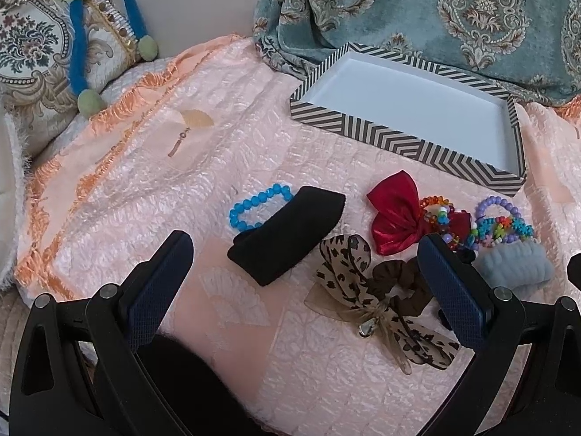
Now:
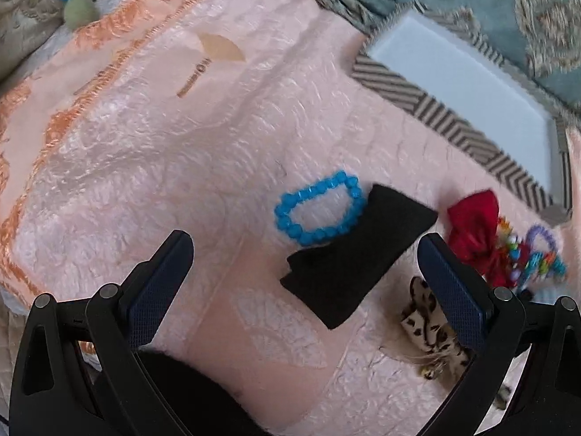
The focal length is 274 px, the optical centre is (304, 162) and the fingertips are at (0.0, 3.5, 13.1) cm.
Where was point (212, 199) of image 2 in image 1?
[186, 211]
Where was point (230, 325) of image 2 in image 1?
[199, 296]
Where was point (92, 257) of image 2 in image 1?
[111, 260]
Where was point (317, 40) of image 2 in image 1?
[264, 98]
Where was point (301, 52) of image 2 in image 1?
[250, 109]
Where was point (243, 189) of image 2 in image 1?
[205, 203]
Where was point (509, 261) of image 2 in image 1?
[439, 227]
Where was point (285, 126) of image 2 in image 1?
[234, 160]
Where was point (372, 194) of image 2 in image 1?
[297, 194]
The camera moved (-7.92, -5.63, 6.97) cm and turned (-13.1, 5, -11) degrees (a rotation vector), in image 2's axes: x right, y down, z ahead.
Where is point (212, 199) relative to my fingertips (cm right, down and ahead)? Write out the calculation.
Same point in image 1: (186, 211)
Lens distortion: small
With the camera's turn undone = (186, 211) rotated by (13.1, -5, 11) degrees = (156, 122)
Parallax in y = 122 - 199 = -77 px
Pixels from centre = 122 - 162 = -40 px
Depth = (focal length * move down - pixels from centre * move ahead) / parallax = (274 * (-5.63) - (-40) * 6.97) / (-77) = (-1542.62 - (-278.8)) / (-77) = -1263.82 / (-77) = 16.4 cm
Right of the camera ≈ -5.8 cm
Down from the camera ≈ 2.3 cm
From the fingertips = (right, down, depth) - fingertips = (-5.8, 2.3, 16.4) - (0.0, 3.5, 13.1) = (-5.8, -1.2, 3.3) cm
Between the fingers? no
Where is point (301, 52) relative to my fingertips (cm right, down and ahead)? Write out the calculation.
Same point in image 1: (250, 109)
Lens distortion: small
With the camera's turn undone = (250, 109) rotated by (13.1, -5, 11) degrees = (238, 25)
Parallax in x = 238 - 301 = -63 px
Pixels from centre = 238 - 304 = -66 px
Depth = (focal length * move right - pixels from centre * move ahead) / parallax = (274 * (-7.92) - (-66) * 6.97) / (-63) = (-2170.08 - (-460.02)) / (-63) = -1710.06 / (-63) = 27.1 cm
Right of the camera ≈ -0.4 cm
Down from the camera ≈ -11.5 cm
From the fingertips = (right, down, depth) - fingertips = (-0.4, -11.5, 27.1) - (0.0, 3.5, 13.1) = (-0.4, -15.0, 14.0) cm
Between the fingers? no
